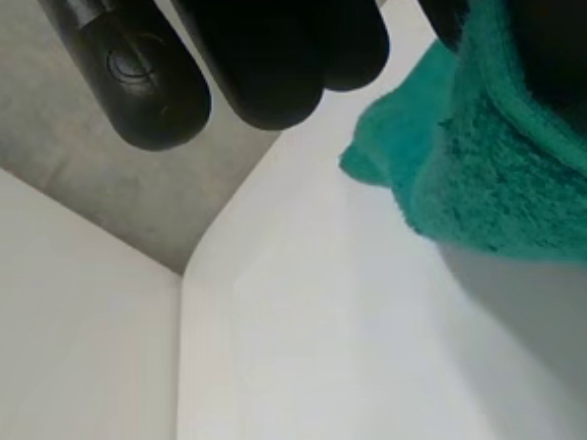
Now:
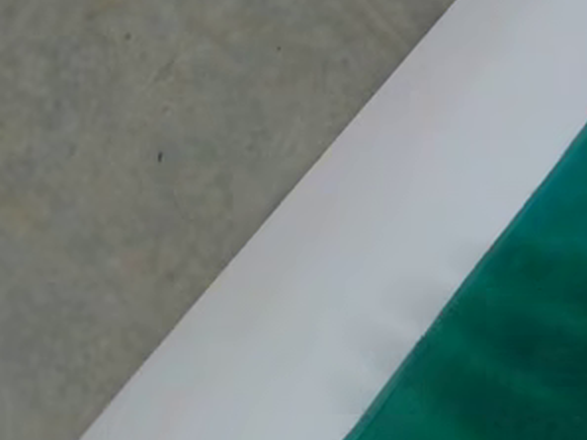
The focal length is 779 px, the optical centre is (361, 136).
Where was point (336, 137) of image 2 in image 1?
out of view
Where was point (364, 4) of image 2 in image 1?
out of view
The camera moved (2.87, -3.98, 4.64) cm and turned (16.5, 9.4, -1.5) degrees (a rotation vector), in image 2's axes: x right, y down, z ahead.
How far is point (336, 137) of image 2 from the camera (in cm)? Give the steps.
Match in image 1: out of view, so can't triangulate
Depth by eye ≈ 66.0 cm
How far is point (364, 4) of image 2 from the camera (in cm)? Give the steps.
Match in image 1: out of view, so can't triangulate
Depth by eye ≈ 67.0 cm
